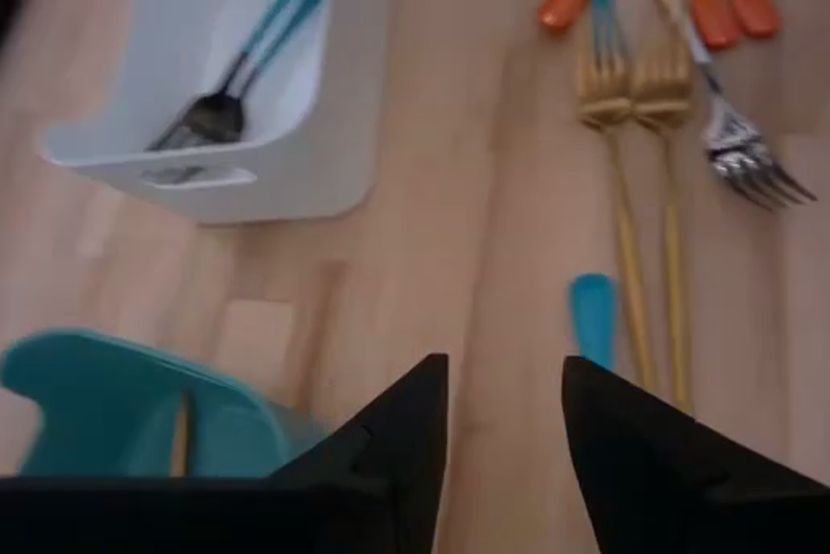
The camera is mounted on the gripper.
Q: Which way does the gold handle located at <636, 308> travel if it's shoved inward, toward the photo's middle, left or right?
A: left
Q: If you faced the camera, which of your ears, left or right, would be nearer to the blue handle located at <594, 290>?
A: left
